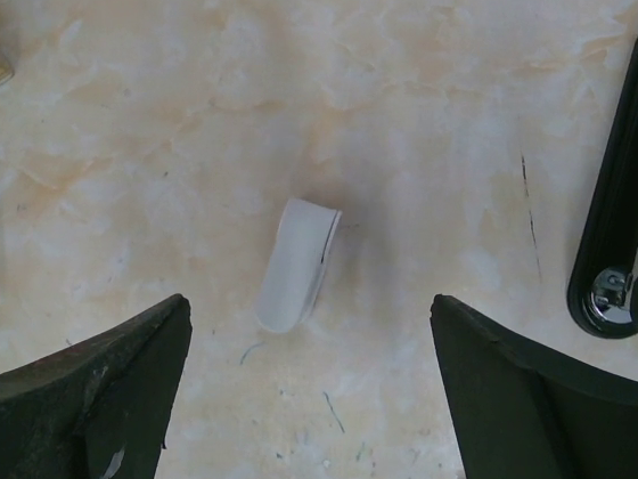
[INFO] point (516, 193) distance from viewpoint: 0.231 metres
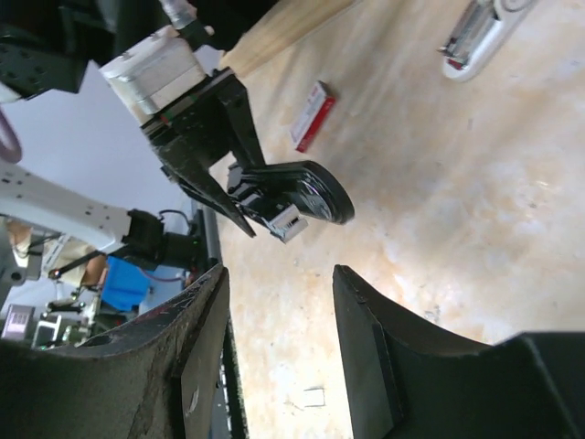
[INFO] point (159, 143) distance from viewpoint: 0.244 metres
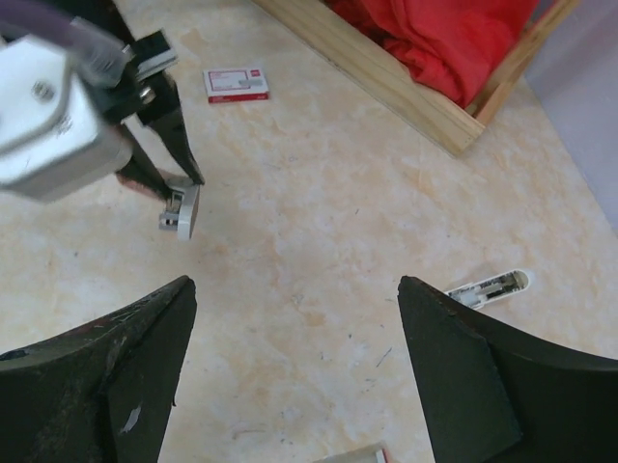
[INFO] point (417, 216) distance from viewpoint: 0.429 metres
